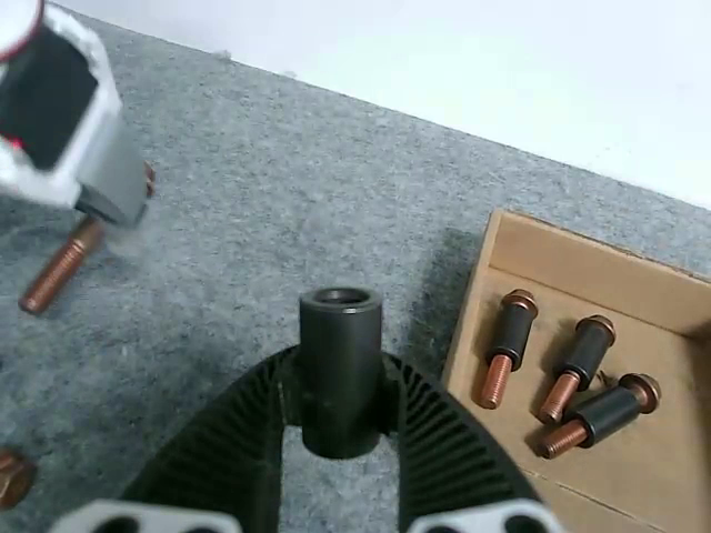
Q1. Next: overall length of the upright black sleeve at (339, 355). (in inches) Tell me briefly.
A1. In real life, the upright black sleeve at (339, 355) is about 1.6 in long.

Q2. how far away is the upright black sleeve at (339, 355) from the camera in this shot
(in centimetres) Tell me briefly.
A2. The depth of the upright black sleeve at (339, 355) is 11.2 cm.

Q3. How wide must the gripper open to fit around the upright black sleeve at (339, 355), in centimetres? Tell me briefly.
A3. The width across the upright black sleeve at (339, 355) works out to 2.1 cm.

